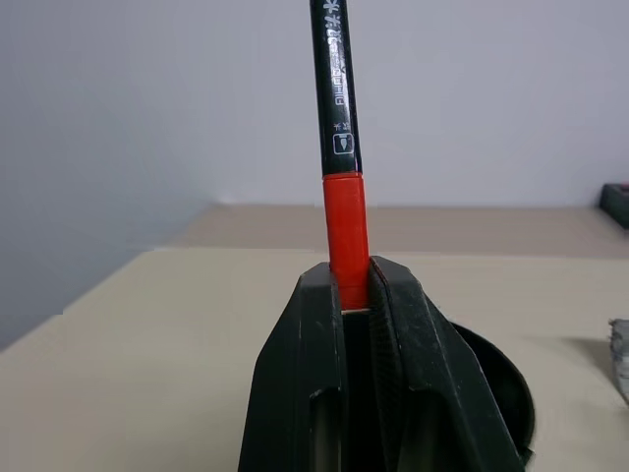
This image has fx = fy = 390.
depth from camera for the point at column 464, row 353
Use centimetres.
It's 6.4 centimetres away.
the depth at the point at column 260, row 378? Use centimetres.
It's 6.2 centimetres away.
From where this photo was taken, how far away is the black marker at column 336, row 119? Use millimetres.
96 millimetres from the camera.
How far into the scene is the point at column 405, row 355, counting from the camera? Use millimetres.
Looks like 61 millimetres.
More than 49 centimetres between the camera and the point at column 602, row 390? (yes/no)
No.
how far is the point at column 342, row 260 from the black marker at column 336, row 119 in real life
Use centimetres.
~3.5 centimetres
